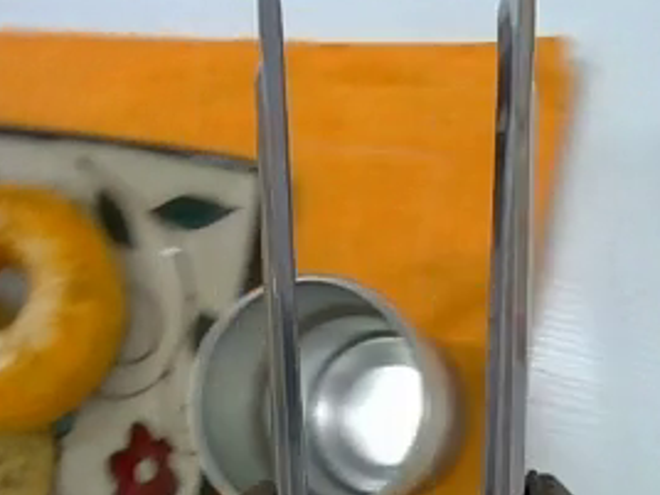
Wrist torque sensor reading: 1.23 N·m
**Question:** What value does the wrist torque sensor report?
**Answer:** 1.23 N·m

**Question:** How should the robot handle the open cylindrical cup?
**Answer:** It should grip the cup gently by its wall and keep it steady to avoid denting or tipping it.

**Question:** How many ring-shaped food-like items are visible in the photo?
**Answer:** One

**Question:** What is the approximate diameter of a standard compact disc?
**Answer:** About 12 centimetres

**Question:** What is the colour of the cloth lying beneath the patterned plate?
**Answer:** Orange

**Question:** What's the depth of pixel x=405, y=77 in this frame? Report lengths in m. Roughly is fine.
**Answer:** The camera is 0.39 m from pixel x=405, y=77.

